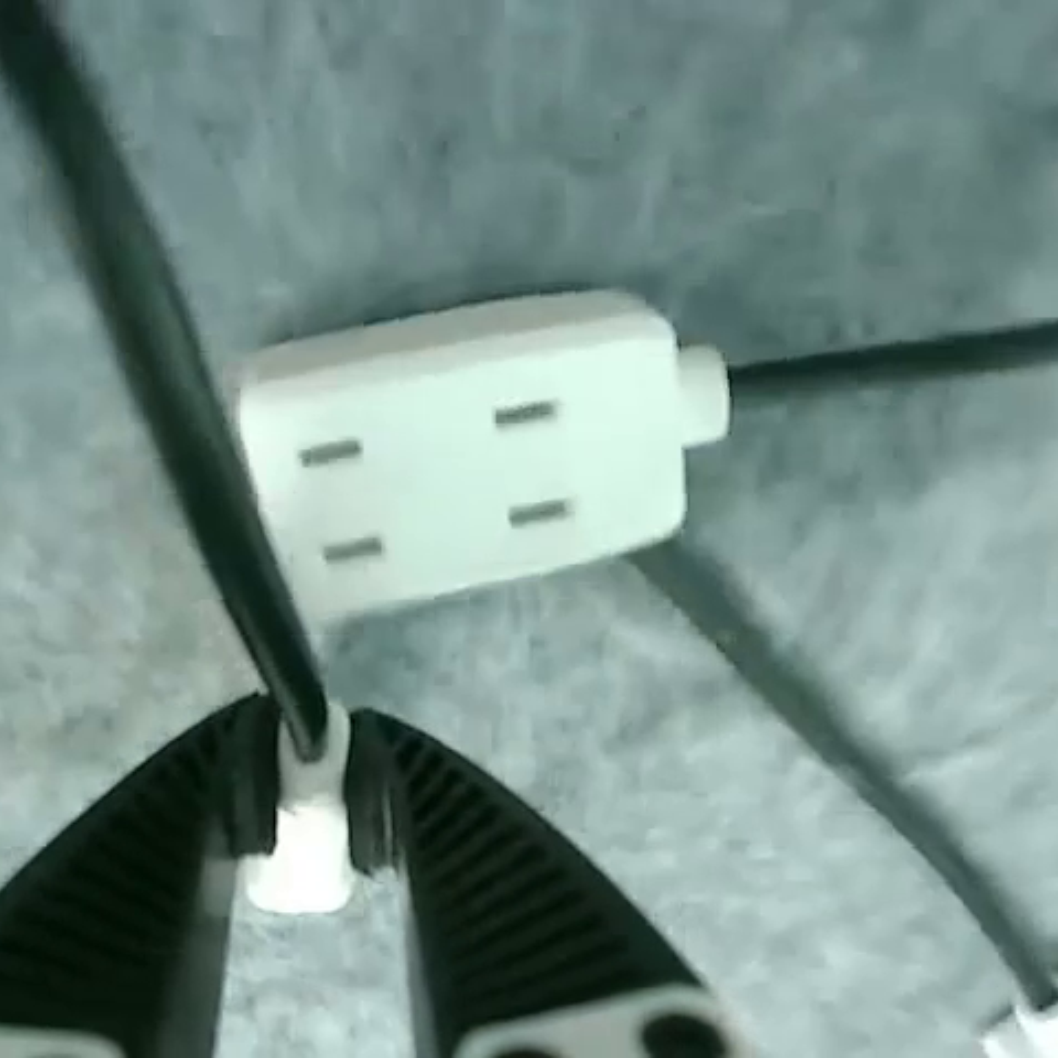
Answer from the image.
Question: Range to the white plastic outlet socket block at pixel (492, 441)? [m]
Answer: Roughly 0.110 m

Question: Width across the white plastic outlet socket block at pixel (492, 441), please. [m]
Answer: Roughly 0.032 m

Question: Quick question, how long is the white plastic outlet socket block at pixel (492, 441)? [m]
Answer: Roughly 0.055 m

